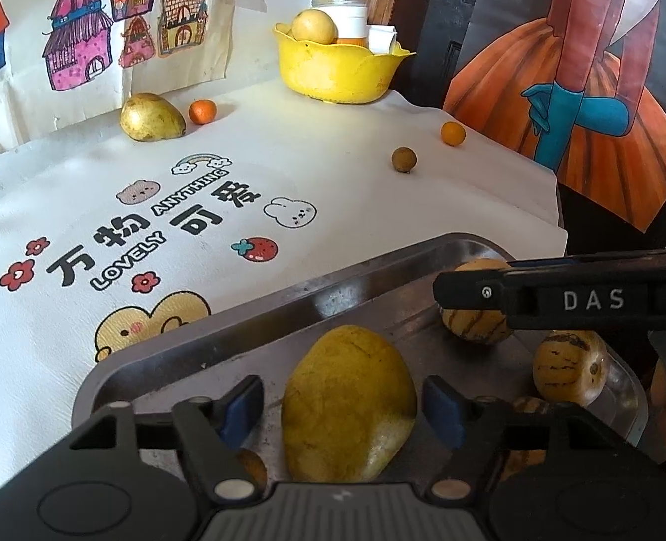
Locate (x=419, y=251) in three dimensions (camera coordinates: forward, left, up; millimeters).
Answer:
(250, -59, 13)

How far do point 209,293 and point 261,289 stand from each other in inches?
1.26

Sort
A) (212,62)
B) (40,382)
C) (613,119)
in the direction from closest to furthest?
1. (40,382)
2. (212,62)
3. (613,119)

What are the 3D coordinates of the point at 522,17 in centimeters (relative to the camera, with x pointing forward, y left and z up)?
(55.7, -38.3, 53.4)

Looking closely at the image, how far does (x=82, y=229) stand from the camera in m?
0.230

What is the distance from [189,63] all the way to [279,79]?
194 millimetres

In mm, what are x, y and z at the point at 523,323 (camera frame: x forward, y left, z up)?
(123, -70, -19)

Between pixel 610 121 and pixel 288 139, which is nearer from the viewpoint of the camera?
pixel 288 139

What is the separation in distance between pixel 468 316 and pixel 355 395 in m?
0.108

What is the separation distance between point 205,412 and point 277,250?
16.4cm

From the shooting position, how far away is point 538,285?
0.385 feet

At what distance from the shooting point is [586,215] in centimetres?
72.7

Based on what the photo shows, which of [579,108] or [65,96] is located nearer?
[65,96]

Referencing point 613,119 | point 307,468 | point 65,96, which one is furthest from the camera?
point 613,119

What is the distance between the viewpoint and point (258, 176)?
318mm

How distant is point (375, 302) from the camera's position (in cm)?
22.6

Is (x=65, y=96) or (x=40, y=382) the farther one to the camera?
(x=65, y=96)

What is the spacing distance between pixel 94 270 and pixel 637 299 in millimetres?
277

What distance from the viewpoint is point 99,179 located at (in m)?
0.280

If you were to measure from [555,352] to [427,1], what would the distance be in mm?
778

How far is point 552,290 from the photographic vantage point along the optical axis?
0.113 meters

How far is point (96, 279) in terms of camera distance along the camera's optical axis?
200 millimetres

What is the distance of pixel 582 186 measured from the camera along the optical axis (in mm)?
697
